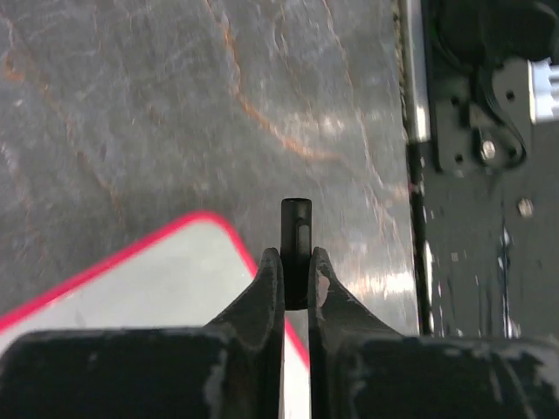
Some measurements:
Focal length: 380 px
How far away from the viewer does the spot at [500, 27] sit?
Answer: 173mm
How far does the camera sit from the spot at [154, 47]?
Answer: 264mm
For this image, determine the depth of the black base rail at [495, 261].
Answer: 277mm
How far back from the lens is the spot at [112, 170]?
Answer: 274mm
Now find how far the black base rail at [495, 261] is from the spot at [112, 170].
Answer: 291mm
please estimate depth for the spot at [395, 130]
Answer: 268mm
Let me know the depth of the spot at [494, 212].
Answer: 272mm
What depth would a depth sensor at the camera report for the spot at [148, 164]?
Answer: 273mm
